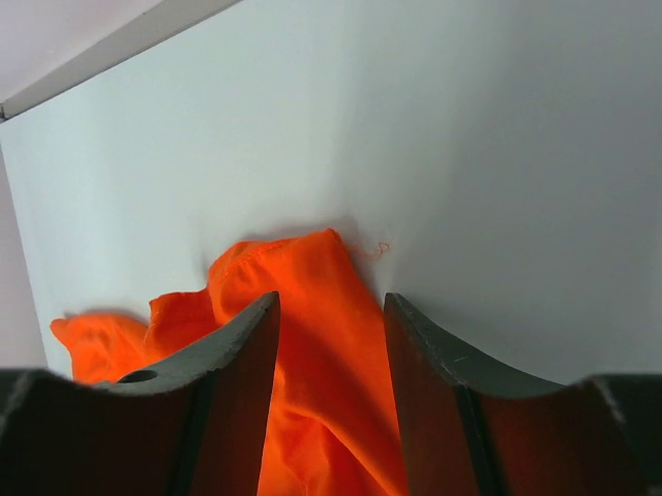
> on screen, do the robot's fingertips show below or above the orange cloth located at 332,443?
above
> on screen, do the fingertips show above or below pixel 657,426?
above
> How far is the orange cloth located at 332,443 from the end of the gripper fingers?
approx. 6.8 cm
